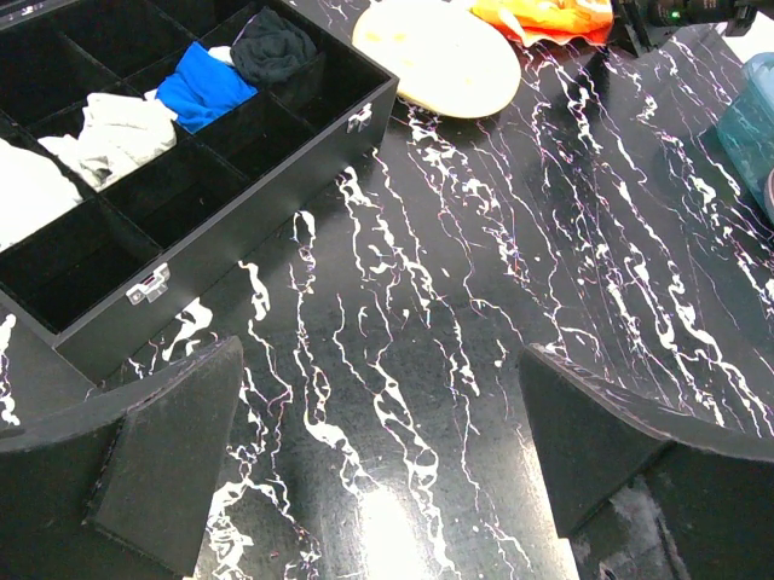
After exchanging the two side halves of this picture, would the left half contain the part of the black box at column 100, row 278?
no
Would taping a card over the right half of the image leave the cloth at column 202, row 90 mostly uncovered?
yes
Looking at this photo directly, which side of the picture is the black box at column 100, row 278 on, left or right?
left
